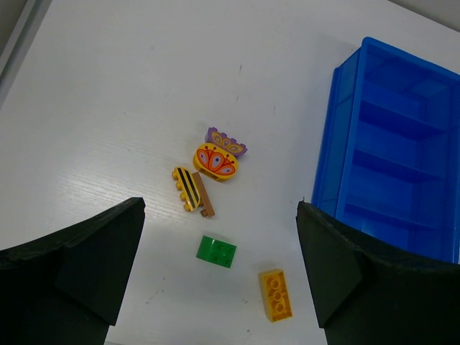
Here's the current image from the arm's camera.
To stop the orange-yellow brick at (274, 293) from being pushed sideways into the yellow striped brick at (185, 188), which side of the orange-yellow brick at (274, 293) should a stopper go on, right or left, as the camera sees it? Return JSON. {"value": "left"}
Viewed upside down, would the green brick at (216, 251) look higher in the photo than the yellow striped brick at (185, 188)? Return JSON. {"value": "yes"}
If this image were a map with north pointing up, which of the green brick at (216, 251) or the yellow striped brick at (185, 188) would lie further north? Return JSON. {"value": "the yellow striped brick"}
Seen from behind a backlit sign showing this photo, does the yellow striped brick at (185, 188) appear to the right or left of the orange-yellow brick at (274, 293)? Return JSON. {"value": "right"}
